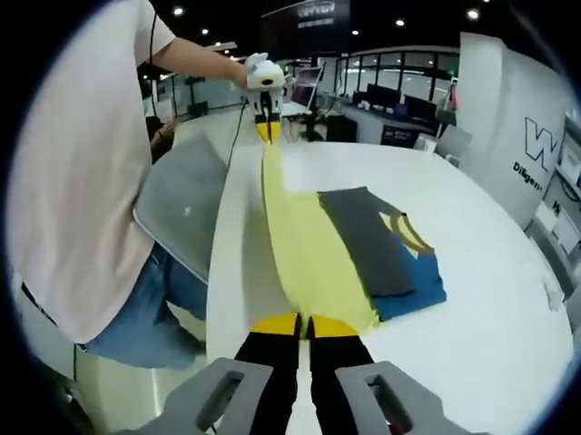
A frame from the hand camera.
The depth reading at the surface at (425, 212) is 46.1 centimeters.
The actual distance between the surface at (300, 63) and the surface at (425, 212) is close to 686.0 centimeters.
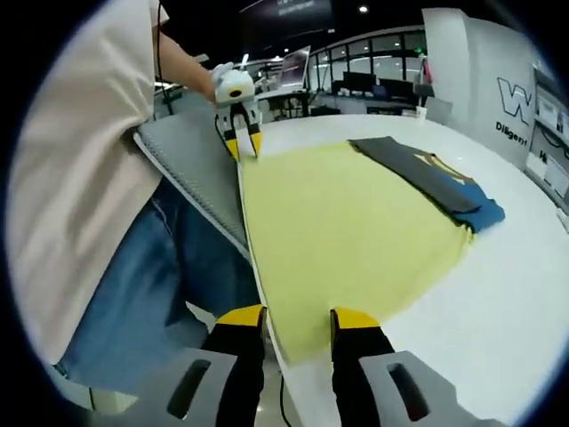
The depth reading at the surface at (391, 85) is 250.9 centimeters.
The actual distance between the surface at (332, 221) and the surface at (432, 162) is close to 31.9 centimeters.
